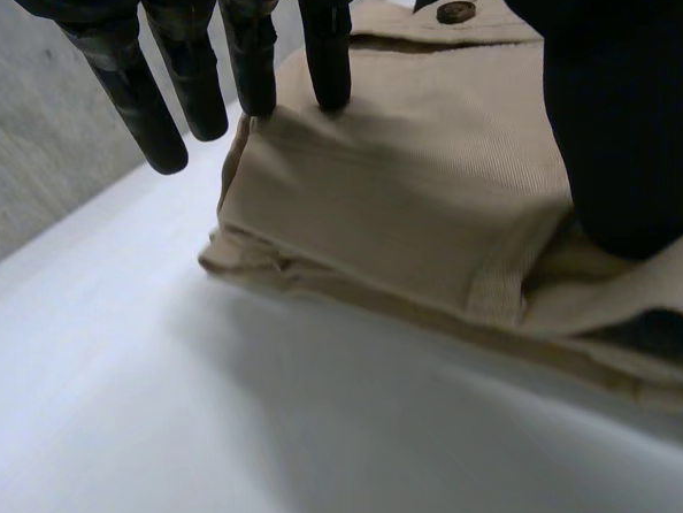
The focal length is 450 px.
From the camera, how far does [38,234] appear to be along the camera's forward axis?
51.1cm

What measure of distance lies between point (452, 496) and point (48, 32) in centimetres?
59.3

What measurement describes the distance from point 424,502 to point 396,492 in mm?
13

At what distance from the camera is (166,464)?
229 mm

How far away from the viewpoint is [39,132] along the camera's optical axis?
0.501 metres

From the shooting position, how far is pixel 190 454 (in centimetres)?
22.9

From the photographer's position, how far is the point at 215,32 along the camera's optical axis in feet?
1.997

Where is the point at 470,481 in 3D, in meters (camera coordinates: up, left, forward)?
(-0.094, -0.054, 0.188)

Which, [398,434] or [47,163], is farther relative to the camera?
[47,163]

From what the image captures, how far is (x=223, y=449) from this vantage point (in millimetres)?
227

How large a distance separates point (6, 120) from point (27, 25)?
0.104m

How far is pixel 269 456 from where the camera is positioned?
0.716 feet

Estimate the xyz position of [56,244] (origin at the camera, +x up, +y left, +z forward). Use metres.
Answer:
(0.013, 0.298, 0.466)

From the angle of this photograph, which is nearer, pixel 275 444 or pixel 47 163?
pixel 275 444

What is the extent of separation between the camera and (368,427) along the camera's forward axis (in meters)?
0.218

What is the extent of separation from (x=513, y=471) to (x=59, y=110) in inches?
22.50

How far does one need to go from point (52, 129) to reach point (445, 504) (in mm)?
553

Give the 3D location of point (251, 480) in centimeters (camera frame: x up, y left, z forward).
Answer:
(-10.5, 4.3, 21.1)

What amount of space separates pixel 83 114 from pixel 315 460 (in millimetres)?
504

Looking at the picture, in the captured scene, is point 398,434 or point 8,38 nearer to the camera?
point 398,434

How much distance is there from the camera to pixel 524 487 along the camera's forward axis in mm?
181
